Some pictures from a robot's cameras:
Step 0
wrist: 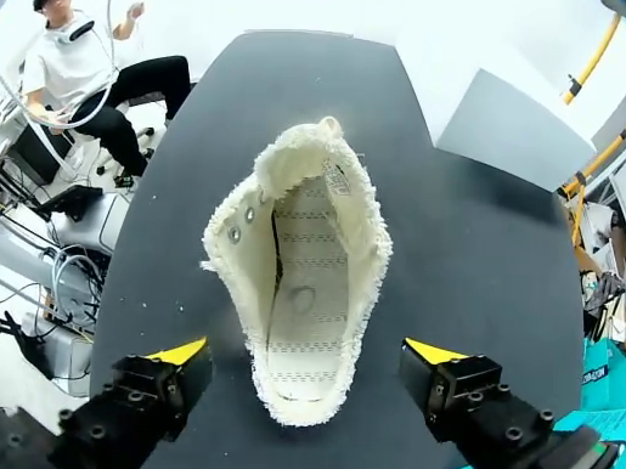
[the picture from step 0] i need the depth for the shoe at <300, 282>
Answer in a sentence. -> The camera's distance to the shoe at <300, 282> comes out to 21.4 centimetres.
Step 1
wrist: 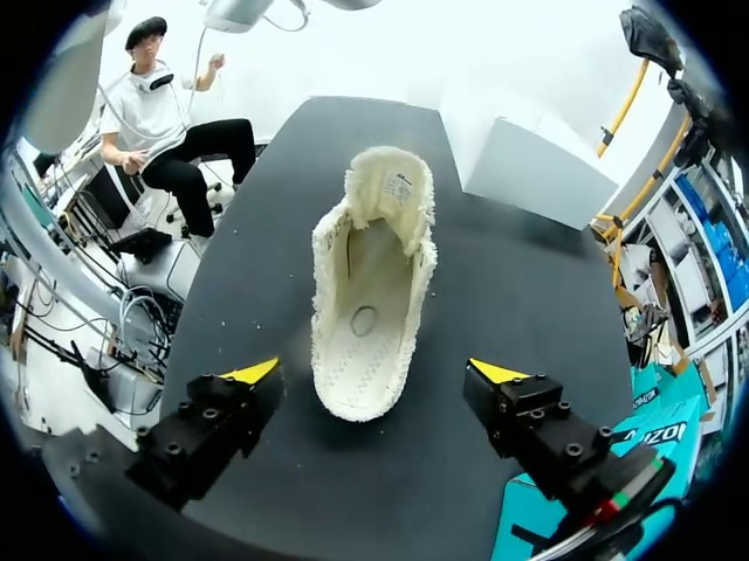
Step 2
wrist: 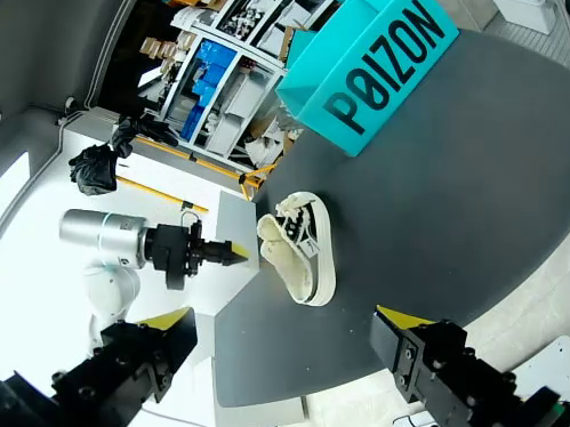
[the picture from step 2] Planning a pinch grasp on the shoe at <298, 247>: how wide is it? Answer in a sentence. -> To fit around the shoe at <298, 247>, the fingers should spread 13.2 centimetres.
